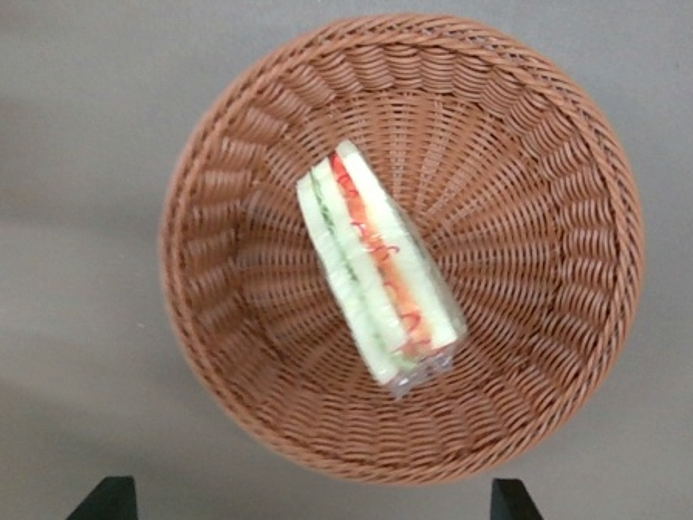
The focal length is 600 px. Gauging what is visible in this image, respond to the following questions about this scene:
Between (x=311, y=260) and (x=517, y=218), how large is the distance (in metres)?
0.139

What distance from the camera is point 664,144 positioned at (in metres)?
0.391

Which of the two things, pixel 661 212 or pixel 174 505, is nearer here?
pixel 661 212

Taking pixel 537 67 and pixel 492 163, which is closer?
pixel 537 67

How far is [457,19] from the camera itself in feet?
1.078

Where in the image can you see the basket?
[545,147]

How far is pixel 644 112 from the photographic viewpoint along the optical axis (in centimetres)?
38.7

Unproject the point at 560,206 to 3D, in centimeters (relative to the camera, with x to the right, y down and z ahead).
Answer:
(13.9, -3.4, 38.7)

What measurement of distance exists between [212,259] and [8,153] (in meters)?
0.163

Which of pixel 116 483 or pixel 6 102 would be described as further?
pixel 6 102

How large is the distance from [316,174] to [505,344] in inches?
6.86

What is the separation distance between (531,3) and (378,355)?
0.241 m

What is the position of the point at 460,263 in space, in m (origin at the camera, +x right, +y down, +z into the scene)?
(0.076, 0.003, 0.400)

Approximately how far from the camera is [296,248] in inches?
16.14

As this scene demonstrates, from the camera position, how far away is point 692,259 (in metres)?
0.406

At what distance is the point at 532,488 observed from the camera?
0.451 m

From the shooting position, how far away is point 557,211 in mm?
393

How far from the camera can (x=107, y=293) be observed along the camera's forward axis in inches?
17.28
